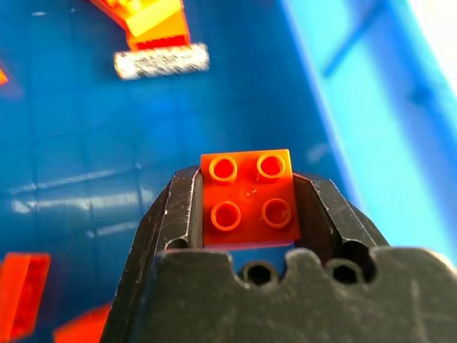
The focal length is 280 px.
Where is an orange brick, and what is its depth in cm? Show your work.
Pixel: (250, 196)
Edge pixels: (245, 152), (251, 247)
Size in the image = √((251 − 245)² + (247 − 152)²) = 95 px
Actual size ≈ 3.2 cm
Distance = focal length × actual size / size in the image = 280 × 3.2 / 95 = 9.4 cm
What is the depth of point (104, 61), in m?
0.153
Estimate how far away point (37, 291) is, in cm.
11.2
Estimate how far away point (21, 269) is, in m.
0.105
